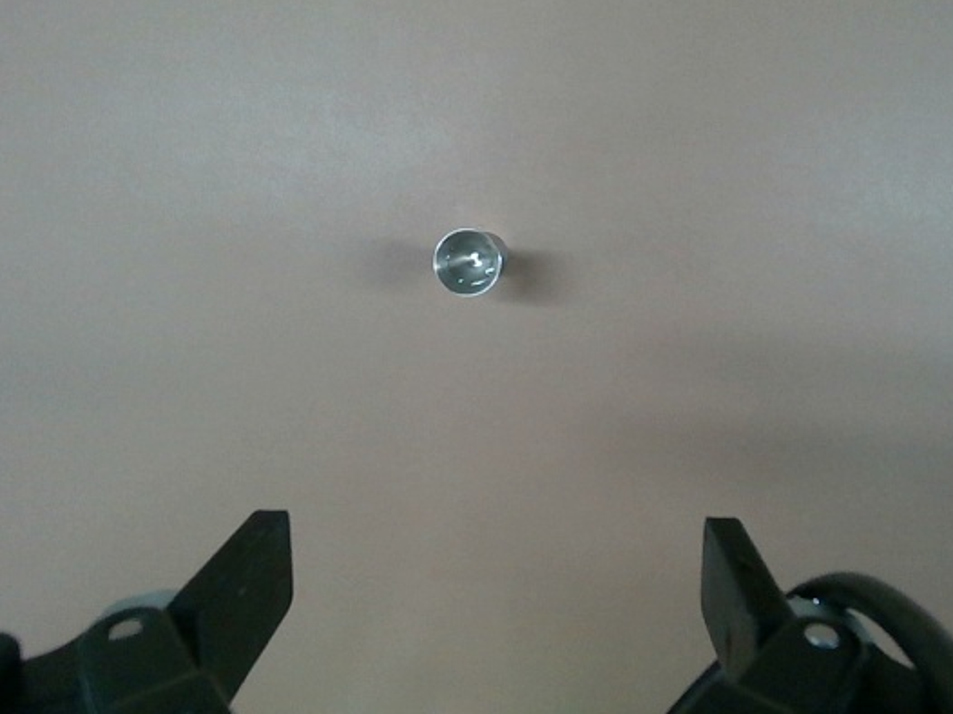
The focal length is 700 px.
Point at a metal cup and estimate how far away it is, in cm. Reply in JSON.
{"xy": [470, 260], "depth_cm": 55.9}
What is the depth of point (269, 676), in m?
0.65
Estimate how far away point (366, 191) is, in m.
0.60
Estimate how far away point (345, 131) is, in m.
0.60
